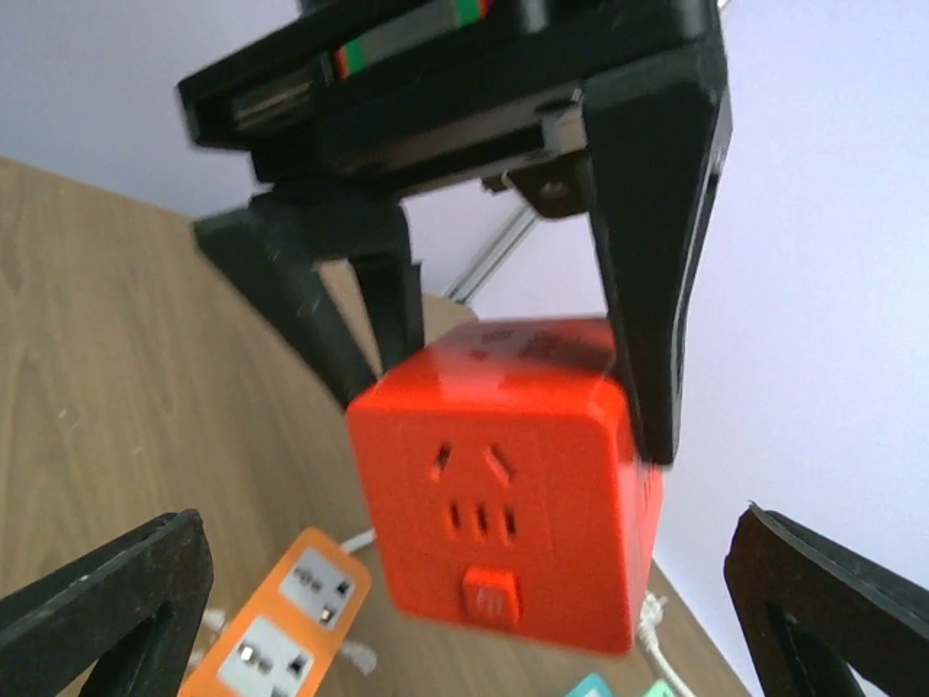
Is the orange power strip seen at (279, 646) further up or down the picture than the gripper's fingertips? down
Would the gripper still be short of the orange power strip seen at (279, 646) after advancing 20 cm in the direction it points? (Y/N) N
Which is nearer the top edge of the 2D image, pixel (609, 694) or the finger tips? the finger tips
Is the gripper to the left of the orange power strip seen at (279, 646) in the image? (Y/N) N
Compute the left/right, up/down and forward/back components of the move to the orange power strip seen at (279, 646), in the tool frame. 8.5 cm left, then 15.9 cm down, then 9.7 cm forward
